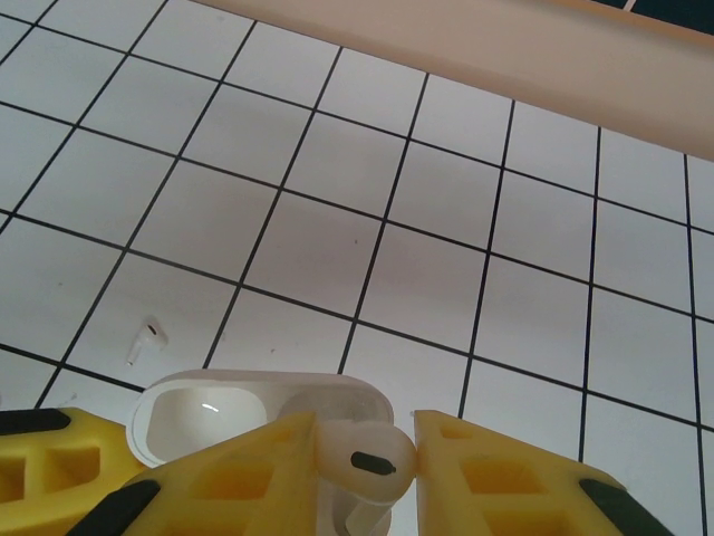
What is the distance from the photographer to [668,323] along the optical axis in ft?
1.31

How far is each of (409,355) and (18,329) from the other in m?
0.30

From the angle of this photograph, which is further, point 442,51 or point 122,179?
point 442,51

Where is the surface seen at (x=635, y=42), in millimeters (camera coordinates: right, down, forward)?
(265, -218, 415)

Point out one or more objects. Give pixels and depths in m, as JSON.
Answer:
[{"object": "open case", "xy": [218, 411], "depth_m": 0.100}]

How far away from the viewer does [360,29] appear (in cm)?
47.3

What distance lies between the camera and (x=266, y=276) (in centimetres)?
37.0

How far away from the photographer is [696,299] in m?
0.41

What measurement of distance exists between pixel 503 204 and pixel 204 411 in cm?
38.6

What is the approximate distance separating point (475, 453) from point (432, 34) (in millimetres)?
480

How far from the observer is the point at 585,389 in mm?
364

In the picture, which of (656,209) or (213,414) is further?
(656,209)

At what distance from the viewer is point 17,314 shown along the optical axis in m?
0.33

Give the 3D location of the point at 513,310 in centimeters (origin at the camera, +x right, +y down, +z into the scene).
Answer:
(13.7, 3.3, 38.5)

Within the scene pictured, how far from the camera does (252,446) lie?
0.07 m

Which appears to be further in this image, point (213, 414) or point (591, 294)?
point (591, 294)

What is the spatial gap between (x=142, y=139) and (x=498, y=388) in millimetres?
387

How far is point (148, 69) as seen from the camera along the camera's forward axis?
44.1 cm
